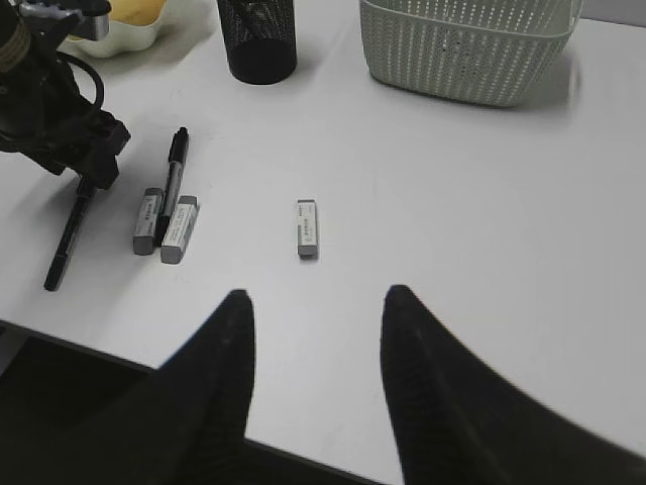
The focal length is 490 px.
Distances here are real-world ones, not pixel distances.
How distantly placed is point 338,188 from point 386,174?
0.045 meters

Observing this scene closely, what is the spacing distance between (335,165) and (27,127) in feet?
0.771

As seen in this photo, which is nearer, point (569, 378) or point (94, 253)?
point (569, 378)

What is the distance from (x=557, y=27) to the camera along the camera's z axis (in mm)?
463

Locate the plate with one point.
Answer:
(111, 37)

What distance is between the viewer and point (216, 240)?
0.393m

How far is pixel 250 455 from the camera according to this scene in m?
0.306

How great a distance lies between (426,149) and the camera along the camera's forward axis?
0.454m

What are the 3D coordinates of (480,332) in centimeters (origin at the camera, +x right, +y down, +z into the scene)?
(10.8, 7.5, 34.4)

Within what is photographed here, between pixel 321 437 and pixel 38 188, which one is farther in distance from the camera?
pixel 38 188

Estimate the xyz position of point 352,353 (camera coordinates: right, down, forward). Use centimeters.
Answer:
(1.9, 8.7, 33.5)

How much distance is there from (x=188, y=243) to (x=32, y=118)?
137 millimetres

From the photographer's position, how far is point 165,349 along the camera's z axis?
1.109 feet

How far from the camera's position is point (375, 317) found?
0.351 meters

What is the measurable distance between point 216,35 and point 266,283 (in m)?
0.330

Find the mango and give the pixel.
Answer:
[136, 11]

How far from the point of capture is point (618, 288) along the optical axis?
0.366 metres

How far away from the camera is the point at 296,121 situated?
47.8 centimetres

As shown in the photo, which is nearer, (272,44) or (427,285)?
(427,285)
